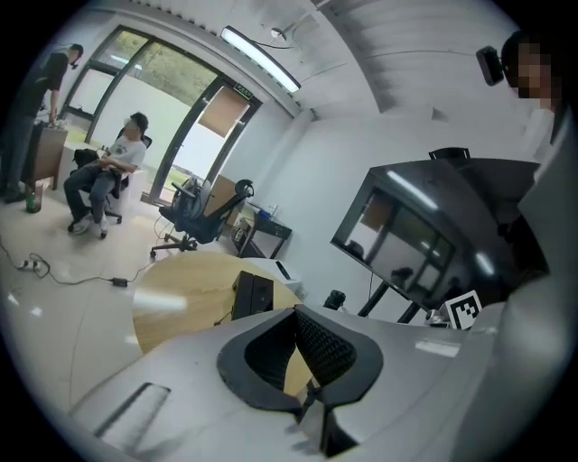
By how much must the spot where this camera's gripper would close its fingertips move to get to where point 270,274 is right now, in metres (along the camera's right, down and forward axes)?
(-0.106, 0.158, 0.534)

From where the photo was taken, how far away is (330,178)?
4.578ft

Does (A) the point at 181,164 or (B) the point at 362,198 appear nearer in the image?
(B) the point at 362,198

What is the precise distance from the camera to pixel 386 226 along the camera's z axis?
64.1 cm

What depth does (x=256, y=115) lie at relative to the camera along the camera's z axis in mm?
1750

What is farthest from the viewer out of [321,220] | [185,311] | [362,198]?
[321,220]

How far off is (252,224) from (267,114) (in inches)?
76.76

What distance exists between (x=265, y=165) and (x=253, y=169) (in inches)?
8.19

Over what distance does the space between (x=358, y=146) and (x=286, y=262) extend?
1.505 m

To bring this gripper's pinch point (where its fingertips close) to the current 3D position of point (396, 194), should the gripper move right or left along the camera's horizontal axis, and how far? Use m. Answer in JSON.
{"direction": "right", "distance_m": 0.584}

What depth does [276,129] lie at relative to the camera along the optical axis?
6.656ft

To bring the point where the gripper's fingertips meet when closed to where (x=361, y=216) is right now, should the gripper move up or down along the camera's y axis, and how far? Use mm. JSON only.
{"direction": "up", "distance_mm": 154}

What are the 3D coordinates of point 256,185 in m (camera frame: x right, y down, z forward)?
(-0.532, -0.733, 2.056)

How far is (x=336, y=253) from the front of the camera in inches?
45.13

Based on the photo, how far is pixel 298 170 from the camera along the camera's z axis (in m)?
1.777

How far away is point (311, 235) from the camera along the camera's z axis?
1.375m

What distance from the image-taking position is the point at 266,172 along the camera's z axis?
198.4 cm

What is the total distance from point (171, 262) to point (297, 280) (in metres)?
1.002

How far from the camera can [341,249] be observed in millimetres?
866

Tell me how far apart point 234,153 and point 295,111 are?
131.4cm

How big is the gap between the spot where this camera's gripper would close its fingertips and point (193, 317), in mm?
308

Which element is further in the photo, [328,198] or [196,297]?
[328,198]

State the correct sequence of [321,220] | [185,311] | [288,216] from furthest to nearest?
1. [288,216]
2. [321,220]
3. [185,311]

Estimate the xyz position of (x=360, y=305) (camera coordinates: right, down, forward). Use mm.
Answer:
(525, 555, 882)

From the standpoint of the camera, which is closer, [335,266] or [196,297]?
[196,297]

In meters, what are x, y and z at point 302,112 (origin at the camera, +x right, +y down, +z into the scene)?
(0.197, -2.067, 1.904)

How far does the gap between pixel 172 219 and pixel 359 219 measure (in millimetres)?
1426
